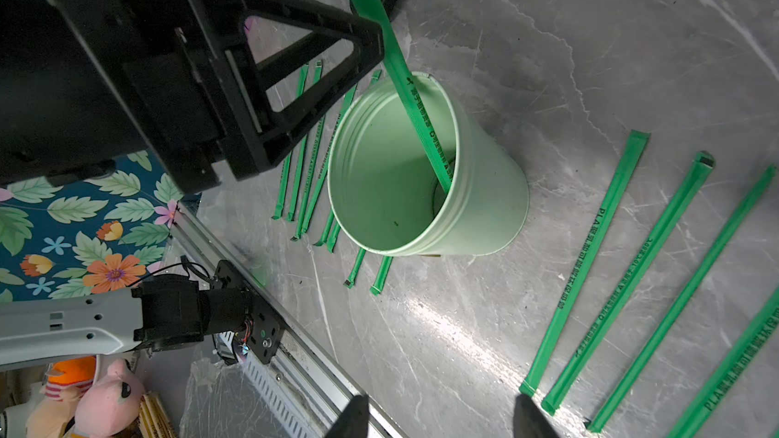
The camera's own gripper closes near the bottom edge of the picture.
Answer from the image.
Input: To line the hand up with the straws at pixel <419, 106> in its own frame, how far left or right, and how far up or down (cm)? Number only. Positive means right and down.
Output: -0.8, -6.9
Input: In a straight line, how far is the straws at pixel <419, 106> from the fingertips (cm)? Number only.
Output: 15.9
